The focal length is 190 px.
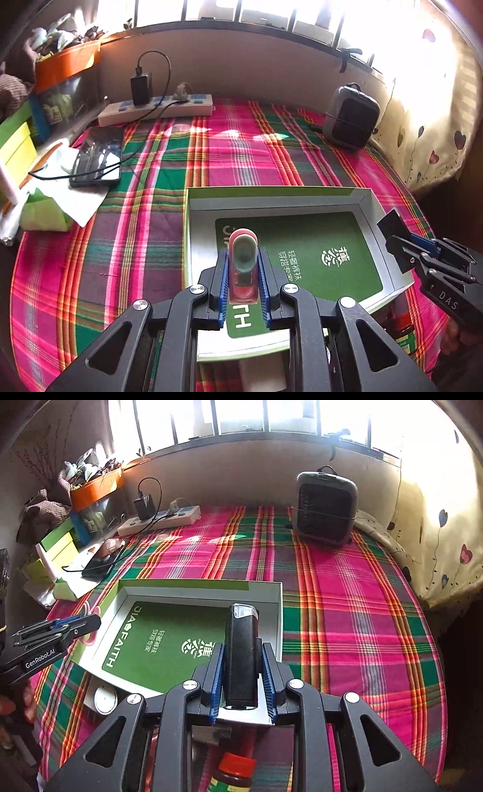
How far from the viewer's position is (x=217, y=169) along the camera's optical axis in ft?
0.793

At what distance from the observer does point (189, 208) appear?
185 mm

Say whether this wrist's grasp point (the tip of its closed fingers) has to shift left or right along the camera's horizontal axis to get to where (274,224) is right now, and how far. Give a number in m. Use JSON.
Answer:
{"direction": "right", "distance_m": 0.037}

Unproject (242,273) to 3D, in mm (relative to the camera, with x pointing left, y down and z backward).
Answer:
(-1, 38, -99)

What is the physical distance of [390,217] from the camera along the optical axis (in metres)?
0.148

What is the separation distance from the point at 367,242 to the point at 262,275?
0.193 m

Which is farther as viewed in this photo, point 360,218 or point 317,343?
point 360,218

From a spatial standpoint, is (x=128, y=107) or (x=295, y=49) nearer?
(x=128, y=107)

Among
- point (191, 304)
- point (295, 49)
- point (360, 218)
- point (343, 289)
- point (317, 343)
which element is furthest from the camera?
point (295, 49)

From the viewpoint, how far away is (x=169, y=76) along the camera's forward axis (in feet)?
1.248

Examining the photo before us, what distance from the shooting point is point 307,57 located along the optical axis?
1.189ft

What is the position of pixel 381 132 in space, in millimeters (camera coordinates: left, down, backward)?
(-487, -255, -474)

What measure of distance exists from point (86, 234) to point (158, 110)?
0.271 m

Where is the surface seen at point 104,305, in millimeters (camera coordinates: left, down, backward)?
(125, 92, -116)

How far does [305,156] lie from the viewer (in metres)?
0.301

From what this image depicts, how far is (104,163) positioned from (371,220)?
0.381 m

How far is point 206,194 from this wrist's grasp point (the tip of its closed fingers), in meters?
0.075

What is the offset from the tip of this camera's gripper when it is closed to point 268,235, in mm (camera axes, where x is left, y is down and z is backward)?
(-28, -3, -59)

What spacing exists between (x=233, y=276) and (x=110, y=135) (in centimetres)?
31.0

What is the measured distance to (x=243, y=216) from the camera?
20.0cm

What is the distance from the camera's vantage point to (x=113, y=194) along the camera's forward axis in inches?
7.59

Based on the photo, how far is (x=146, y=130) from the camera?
29.1 cm

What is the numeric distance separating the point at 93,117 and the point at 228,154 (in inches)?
15.31

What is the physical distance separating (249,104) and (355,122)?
258mm

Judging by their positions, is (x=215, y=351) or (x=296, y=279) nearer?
(x=215, y=351)

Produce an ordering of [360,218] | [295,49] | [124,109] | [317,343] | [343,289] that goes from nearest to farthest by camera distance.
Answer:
1. [317,343]
2. [343,289]
3. [360,218]
4. [124,109]
5. [295,49]

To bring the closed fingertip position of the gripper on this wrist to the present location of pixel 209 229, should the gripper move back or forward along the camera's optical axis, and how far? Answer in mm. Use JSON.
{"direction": "forward", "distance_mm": 53}
